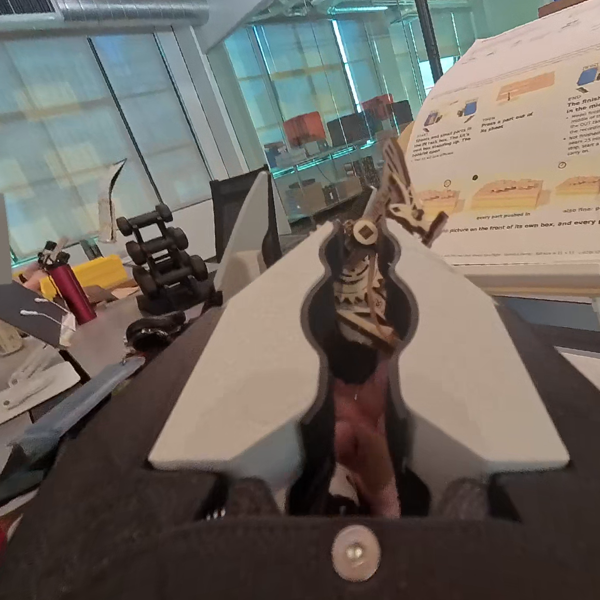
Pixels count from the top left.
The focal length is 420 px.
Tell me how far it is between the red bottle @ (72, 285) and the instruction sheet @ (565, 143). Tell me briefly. Approximately 1.52 m.
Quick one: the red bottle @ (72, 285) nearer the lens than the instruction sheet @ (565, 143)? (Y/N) N.
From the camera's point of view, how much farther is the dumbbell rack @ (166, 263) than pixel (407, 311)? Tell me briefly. Approximately 1.26 m.
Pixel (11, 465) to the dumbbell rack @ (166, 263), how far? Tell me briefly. Around 0.72 m.
